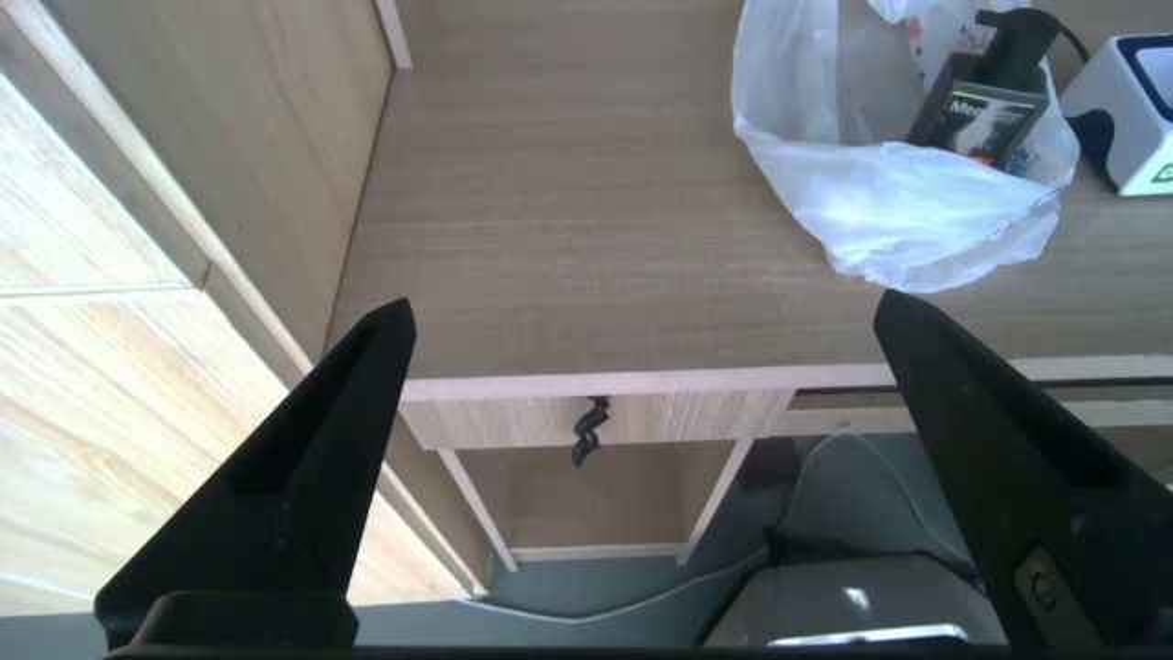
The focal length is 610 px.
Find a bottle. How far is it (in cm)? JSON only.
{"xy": [986, 99], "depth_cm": 38.7}
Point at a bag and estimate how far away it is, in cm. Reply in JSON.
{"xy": [919, 219], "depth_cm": 37.7}
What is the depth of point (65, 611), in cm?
101.9
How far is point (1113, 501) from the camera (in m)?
0.076
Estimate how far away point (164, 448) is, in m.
0.416
